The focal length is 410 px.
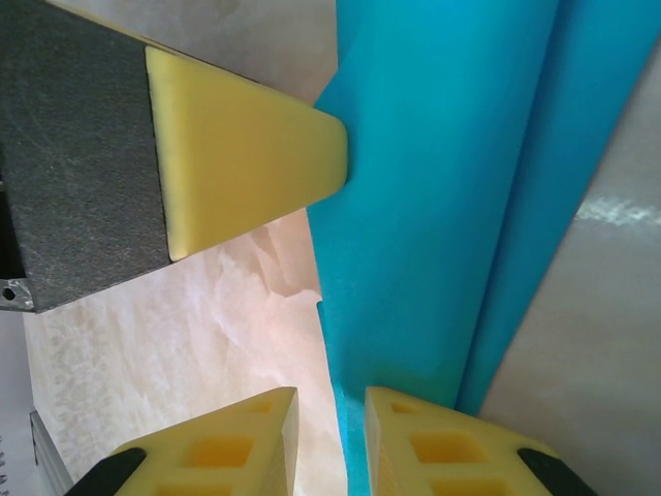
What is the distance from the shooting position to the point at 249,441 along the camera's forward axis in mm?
68

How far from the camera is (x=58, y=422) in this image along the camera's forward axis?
0.405 metres

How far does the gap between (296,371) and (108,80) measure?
9.2 centimetres

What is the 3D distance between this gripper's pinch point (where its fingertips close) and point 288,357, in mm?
32

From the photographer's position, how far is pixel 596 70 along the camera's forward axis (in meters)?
0.060

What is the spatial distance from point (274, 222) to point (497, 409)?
75 millimetres

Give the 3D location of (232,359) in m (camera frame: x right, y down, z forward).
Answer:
(-0.035, 0.038, 0.146)

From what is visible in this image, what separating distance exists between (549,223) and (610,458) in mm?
39

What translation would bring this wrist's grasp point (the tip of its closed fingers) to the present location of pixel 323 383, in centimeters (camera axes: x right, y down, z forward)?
(-0.3, 0.1, 1.9)

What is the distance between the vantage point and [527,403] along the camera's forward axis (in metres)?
0.074

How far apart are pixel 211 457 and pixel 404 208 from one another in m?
0.060

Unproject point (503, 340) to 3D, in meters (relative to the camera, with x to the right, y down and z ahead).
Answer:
(0.032, 0.016, 0.075)

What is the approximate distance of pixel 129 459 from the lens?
61mm

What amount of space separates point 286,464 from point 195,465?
0.016 m

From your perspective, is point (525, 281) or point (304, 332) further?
point (304, 332)

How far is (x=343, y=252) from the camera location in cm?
9.8

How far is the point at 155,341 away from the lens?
196 mm

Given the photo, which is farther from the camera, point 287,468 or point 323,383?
point 323,383

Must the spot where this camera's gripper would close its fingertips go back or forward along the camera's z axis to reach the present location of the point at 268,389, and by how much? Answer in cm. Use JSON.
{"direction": "forward", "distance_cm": 3.9}

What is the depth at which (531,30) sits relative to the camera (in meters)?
0.064

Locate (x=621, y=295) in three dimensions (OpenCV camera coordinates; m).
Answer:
(0.045, 0.007, 0.062)

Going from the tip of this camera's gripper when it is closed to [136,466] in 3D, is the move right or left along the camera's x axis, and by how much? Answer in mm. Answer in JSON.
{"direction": "left", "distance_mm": 29}

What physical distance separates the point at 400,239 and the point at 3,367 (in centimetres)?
62.5

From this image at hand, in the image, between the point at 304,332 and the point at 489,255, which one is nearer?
the point at 489,255

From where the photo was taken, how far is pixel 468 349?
80 millimetres
